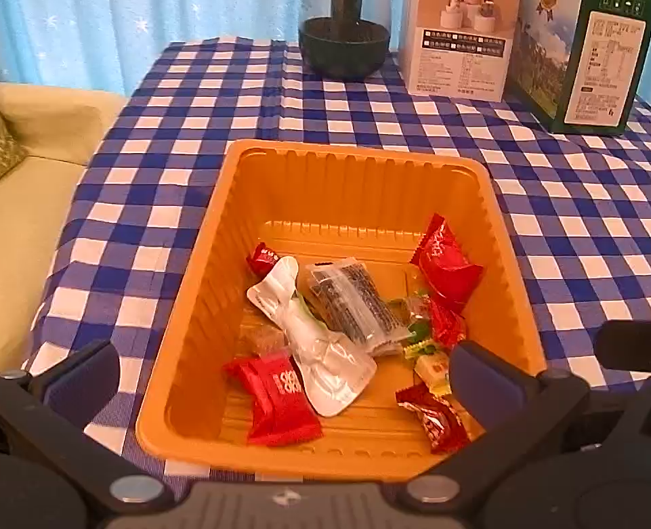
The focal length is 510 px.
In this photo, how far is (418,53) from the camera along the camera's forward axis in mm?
592

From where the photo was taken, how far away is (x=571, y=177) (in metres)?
0.51

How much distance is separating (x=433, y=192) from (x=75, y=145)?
923 millimetres

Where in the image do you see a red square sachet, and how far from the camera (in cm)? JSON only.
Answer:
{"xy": [275, 397], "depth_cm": 28.7}

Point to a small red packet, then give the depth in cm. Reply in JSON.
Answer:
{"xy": [263, 259], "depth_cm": 36.6}

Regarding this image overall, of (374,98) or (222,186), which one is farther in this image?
(374,98)

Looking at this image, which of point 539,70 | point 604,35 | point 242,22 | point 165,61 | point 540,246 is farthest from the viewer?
point 242,22

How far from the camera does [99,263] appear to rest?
0.38 metres

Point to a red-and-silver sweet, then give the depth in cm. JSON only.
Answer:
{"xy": [434, 418], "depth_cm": 29.0}

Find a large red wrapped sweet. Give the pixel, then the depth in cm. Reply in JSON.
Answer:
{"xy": [448, 268], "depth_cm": 34.9}

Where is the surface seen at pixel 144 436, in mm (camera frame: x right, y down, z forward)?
(-84, 84, 220)

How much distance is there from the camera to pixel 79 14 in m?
0.96

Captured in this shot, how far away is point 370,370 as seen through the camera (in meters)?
0.31

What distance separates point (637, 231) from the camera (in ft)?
1.50

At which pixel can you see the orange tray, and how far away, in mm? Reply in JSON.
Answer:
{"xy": [192, 280], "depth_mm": 294}

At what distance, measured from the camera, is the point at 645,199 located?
49.2 cm

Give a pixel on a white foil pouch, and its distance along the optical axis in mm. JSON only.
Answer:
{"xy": [313, 340], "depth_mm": 319}

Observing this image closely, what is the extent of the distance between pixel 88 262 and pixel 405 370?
25.6 centimetres

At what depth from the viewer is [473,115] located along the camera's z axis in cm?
59.0

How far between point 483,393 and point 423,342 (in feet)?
0.72

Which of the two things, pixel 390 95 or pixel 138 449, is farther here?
pixel 390 95

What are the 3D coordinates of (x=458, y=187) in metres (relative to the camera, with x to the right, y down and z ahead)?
(0.111, -0.063, 0.408)

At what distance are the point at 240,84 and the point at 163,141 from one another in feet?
0.54
